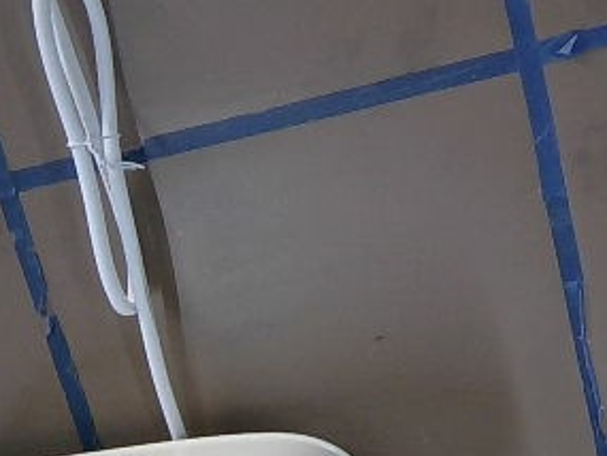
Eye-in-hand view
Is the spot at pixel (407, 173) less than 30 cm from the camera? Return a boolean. false
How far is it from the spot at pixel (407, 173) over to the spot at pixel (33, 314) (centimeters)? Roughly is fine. approximately 19 cm
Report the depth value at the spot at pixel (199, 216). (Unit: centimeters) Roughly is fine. approximately 46 cm
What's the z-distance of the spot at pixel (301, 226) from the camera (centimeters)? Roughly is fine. approximately 45 cm
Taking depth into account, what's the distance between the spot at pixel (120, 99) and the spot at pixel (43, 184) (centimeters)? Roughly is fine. approximately 6 cm
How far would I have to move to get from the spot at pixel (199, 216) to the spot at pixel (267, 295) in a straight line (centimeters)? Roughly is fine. approximately 5 cm
